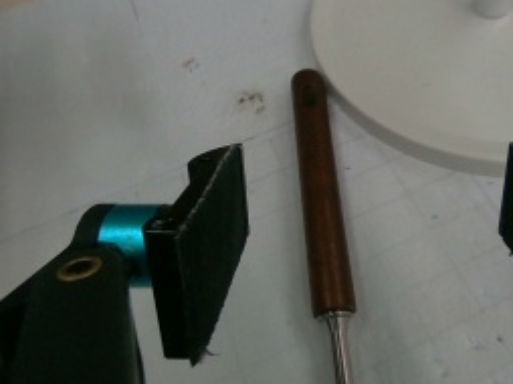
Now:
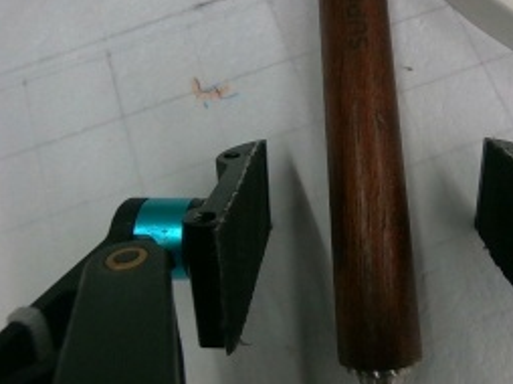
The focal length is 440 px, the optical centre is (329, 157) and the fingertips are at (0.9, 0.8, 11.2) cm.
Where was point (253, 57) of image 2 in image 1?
[262, 170]
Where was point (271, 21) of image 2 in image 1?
[271, 150]
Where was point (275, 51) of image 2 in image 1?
[274, 165]
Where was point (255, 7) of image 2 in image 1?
[262, 143]
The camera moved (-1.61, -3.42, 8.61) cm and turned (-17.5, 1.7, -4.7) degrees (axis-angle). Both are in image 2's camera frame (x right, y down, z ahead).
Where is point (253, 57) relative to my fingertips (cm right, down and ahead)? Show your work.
In image 1: (262, 170)
Lens distortion: small
Corrected for the turn = (262, 170) rotated by (17.5, -1.7, 4.7) degrees = (250, 26)
Disparity in y = 26 - 57 = -31 px
Pixels from centre = 26 - 157 = -131 px
Depth = (focal length * move down - pixels from centre * move ahead) / disparity = (440 * (-3.42) - (-131) * 8.61) / (-31) = (-1504.8 - (-1127.91)) / (-31) = -376.89 / (-31) = 12.2 cm
Right of the camera = (x - centre x) * depth / focal length = (253 - 329) * 12.2 / 440 = -2.1 cm
Down from the camera = (y - centre y) * depth / focal length = (57 - 157) * 12.2 / 440 = -2.8 cm
Offset = (right, down, depth) - fingertips = (-2.1, -2.8, 12.2) - (0.9, 0.8, 11.2) = (-3.0, -3.6, 1.0) cm
Would the fingertips close on that exact spot? no
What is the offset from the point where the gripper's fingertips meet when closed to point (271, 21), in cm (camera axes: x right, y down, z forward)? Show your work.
In image 1: (271, 150)
Lens distortion: small
Corrected for the turn = (271, 150) rotated by (17.5, -1.7, 4.7) degrees = (261, 5)
Disparity in y = 5 - 21 = -16 px
Pixels from centre = 5 - 157 = -152 px
Depth = (focal length * move down - pixels from centre * move ahead) / disparity = (440 * (-3.42) - (-152) * 8.61) / (-16) = (-1504.8 - (-1308.72)) / (-16) = -196.08 / (-16) = 12.3 cm
Right of the camera = (x - centre x) * depth / focal length = (271 - 329) * 12.3 / 440 = -1.6 cm
Down from the camera = (y - centre y) * depth / focal length = (21 - 157) * 12.3 / 440 = -3.8 cm
Offset = (right, down, depth) - fingertips = (-1.6, -3.8, 12.3) - (0.9, 0.8, 11.2) = (-2.5, -4.6, 1.1) cm
Would the fingertips close on that exact spot? no
